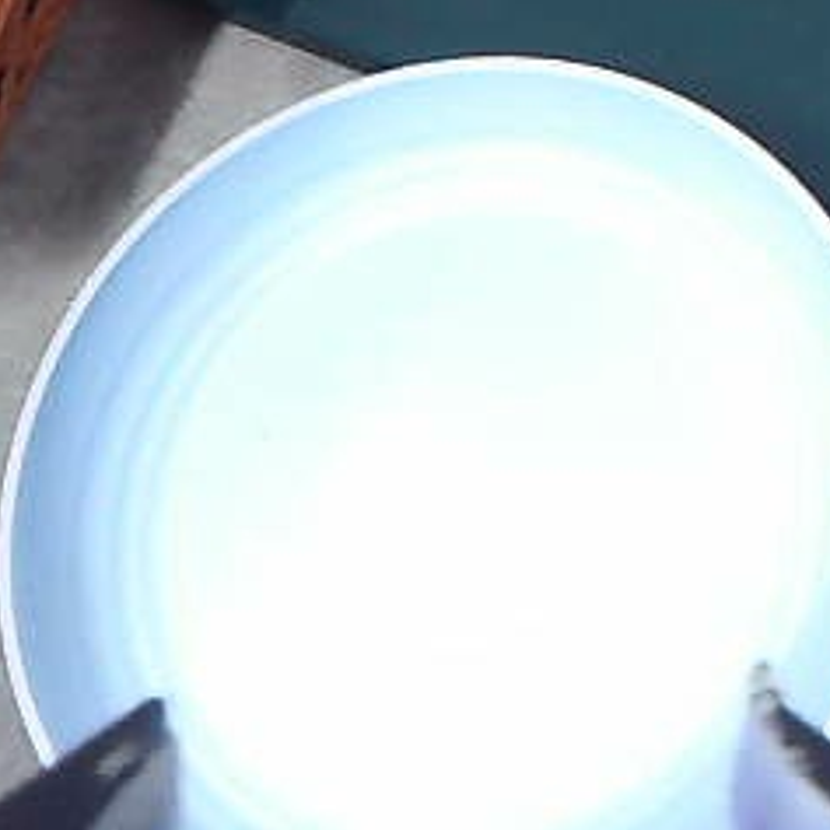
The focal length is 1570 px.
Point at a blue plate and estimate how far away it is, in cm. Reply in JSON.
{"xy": [99, 443], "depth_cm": 37.7}
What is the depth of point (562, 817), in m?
0.322
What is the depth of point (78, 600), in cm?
36.5
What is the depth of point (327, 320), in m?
0.375
